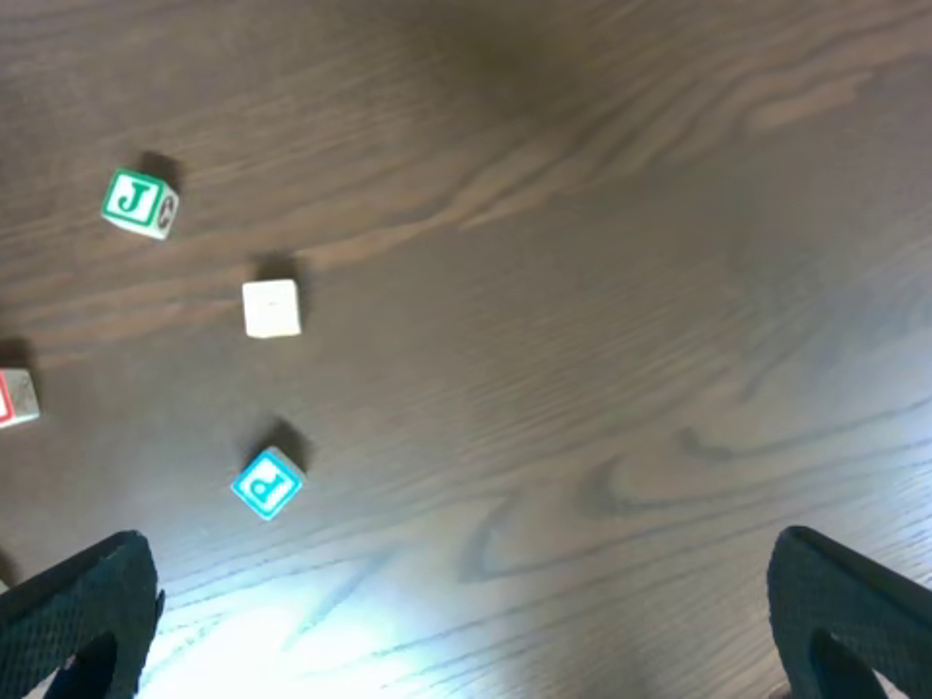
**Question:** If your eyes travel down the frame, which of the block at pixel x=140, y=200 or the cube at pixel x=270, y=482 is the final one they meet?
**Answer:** the cube

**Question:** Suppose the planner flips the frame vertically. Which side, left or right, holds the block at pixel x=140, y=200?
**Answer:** left

